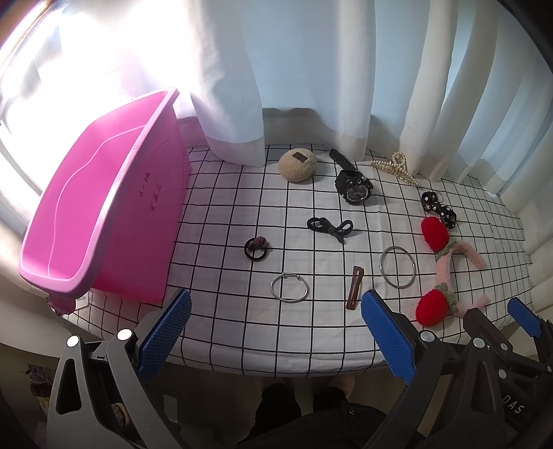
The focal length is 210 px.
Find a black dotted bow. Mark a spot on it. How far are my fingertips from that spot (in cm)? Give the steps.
Where the fingertips would meet: at (276, 286), depth ≈ 13.1 cm
Black dotted bow: at (319, 225), depth ≈ 35.1 cm
Forward = object depth − fingertip depth = 35.1 − 13.1 = 22.0 cm
Right of the fingertips ≈ 7.2 cm
Down from the fingertips ≈ -4.5 cm
Straight-line distance = √(forward² + right² + down²) = √(22.0² + 7.2² + (-4.5)²) = 23.6 cm
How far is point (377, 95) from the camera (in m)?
0.320
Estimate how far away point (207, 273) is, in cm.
31.9
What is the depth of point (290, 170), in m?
0.367
